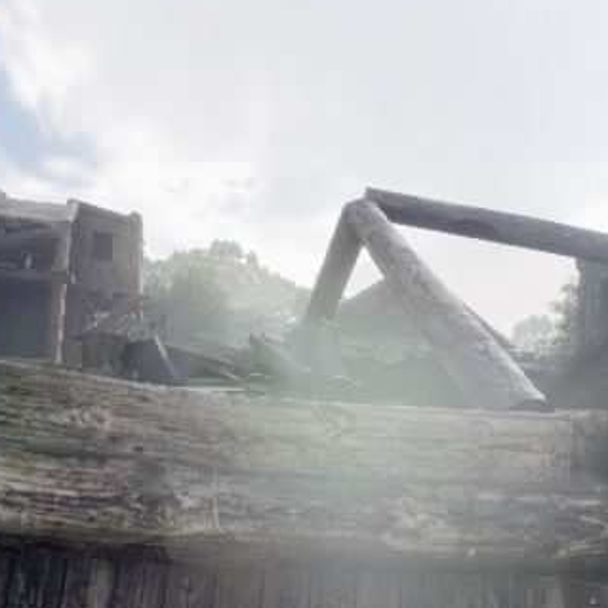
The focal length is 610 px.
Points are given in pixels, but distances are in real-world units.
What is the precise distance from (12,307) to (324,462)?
19624 mm

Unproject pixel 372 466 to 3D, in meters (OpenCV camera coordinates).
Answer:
(0.35, 0.85, 3.18)

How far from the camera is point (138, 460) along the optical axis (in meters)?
2.94

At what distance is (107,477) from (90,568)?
0.43 metres

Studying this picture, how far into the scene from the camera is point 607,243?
903 cm

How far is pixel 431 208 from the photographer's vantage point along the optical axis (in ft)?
28.8

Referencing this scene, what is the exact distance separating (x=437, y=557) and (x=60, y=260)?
17754 mm

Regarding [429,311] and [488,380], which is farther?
[429,311]

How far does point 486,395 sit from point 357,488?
147 centimetres

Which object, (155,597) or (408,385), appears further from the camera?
(408,385)

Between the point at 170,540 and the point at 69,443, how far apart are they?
672 millimetres

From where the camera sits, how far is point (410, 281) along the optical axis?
19.5 ft

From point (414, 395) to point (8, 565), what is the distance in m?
9.80

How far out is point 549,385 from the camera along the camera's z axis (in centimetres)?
1122

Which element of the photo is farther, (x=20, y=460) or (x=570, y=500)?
(x=570, y=500)

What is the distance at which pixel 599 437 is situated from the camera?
374 centimetres

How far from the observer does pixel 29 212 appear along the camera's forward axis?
1920 cm

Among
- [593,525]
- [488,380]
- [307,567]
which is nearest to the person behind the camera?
[307,567]

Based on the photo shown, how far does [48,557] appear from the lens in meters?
2.78

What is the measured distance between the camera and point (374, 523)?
10.00 ft

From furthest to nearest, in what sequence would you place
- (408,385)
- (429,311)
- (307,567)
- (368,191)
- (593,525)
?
1. (408,385)
2. (368,191)
3. (429,311)
4. (593,525)
5. (307,567)

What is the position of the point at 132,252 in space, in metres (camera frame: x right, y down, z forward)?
(-6.14, -1.79, 21.47)

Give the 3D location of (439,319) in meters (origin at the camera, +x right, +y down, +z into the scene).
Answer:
(1.13, 0.14, 5.18)
